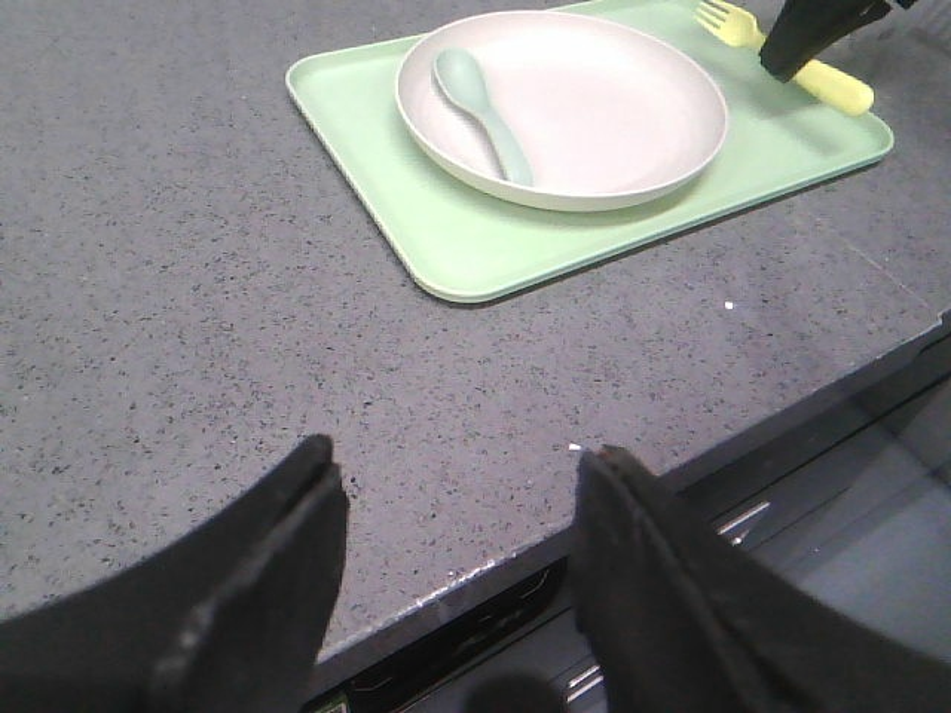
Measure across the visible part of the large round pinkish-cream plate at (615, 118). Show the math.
True size ≈ 21.6 cm
Edge pixels: (397, 78), (721, 143)
Size in the image = √((721 - 397)² + (143 - 78)²) = 330 px
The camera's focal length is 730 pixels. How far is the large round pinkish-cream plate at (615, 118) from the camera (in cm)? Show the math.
Depth = focal length · true size / size in the image = 730 · 21.6 / 330 = 47.8 cm
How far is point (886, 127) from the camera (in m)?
0.52
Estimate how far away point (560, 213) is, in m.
0.45
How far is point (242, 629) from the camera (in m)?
0.08
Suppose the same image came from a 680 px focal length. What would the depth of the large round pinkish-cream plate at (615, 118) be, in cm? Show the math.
Depth = focal length · true size / size in the image = 680 · 21.6 / 330 = 44.5 cm
